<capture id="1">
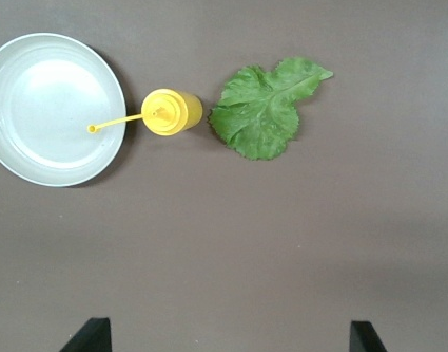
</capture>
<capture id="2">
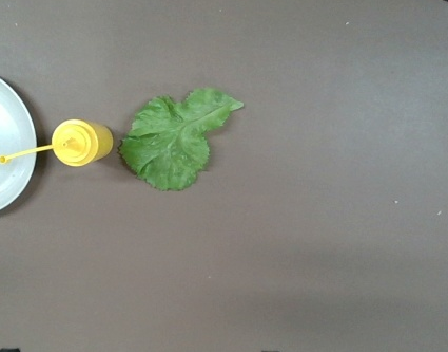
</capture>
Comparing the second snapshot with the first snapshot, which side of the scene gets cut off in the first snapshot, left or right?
right
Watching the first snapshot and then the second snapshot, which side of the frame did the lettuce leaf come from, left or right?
right
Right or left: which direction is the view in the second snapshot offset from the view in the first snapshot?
right
